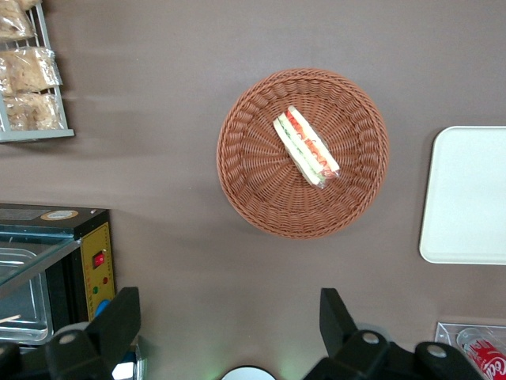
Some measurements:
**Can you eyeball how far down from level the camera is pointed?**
76 deg

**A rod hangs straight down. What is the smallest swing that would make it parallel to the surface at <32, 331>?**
69 deg

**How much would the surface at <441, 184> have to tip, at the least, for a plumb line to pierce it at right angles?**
2 deg

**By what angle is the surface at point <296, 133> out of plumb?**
46 deg

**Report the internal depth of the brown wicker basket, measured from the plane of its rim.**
1.8 inches

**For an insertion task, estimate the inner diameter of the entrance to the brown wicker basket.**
10.8 inches

